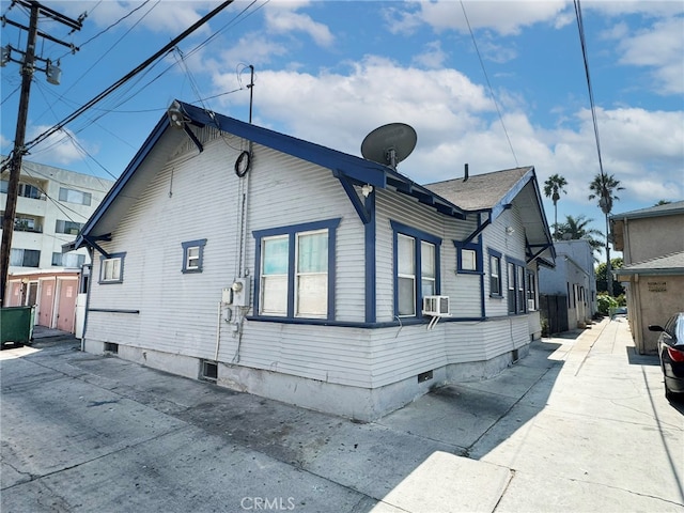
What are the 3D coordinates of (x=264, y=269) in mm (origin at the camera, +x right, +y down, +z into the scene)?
(-1551, 267, 7332)

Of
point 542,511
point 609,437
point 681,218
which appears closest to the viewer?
point 542,511

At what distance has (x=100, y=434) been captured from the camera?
521 centimetres

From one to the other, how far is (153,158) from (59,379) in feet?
18.6

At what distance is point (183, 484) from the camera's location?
3891 millimetres

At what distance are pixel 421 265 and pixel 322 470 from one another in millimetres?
4358

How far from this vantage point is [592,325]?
23.1 meters

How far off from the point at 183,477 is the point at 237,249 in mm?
4514

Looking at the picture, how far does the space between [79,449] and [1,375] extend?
607cm

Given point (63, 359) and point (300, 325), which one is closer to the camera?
point (300, 325)

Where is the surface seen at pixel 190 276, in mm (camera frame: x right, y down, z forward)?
(-3568, 466, 8641)

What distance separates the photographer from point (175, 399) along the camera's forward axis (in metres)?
6.84

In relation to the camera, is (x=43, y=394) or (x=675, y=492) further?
(x=43, y=394)

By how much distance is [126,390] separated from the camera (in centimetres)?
738

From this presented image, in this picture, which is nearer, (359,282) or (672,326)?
(359,282)

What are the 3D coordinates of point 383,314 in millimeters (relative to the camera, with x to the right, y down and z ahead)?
(675, 956, 6012)

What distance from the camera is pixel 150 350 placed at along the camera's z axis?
31.2ft

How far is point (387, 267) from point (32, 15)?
51.5 feet

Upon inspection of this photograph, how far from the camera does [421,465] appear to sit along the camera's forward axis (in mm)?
4285

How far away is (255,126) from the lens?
6.91 meters

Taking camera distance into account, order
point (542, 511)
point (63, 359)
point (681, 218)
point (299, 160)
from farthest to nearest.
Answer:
point (681, 218) > point (63, 359) > point (299, 160) > point (542, 511)

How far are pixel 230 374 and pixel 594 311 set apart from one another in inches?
1327

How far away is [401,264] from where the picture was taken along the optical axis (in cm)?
686
